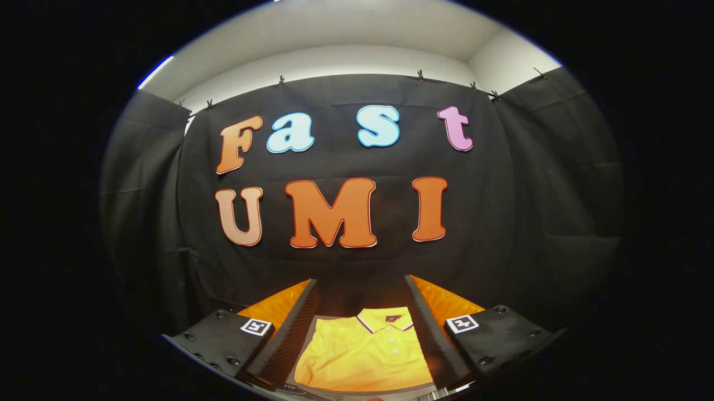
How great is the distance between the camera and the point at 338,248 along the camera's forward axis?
2.439 ft

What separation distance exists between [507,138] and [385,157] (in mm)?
733

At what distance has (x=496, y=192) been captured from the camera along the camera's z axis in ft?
2.353

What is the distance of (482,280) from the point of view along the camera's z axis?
0.732 m

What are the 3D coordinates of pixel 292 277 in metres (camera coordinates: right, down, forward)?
(-0.325, 0.373, 0.758)

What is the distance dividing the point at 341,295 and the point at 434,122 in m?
1.024

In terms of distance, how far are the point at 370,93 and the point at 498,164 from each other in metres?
0.760

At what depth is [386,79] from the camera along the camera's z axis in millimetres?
724

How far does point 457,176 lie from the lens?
0.724 m

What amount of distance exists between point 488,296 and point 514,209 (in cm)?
57.3

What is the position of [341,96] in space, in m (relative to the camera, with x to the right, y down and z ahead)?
(-0.100, -0.620, 0.727)

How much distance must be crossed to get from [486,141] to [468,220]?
0.478 m

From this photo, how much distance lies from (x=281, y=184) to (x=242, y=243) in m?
0.399

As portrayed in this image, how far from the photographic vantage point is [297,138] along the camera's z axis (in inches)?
28.72

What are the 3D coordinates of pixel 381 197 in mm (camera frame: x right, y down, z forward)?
(78, -45, 727)

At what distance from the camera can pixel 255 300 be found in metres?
0.787

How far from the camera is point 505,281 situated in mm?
721

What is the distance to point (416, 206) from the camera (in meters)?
0.730
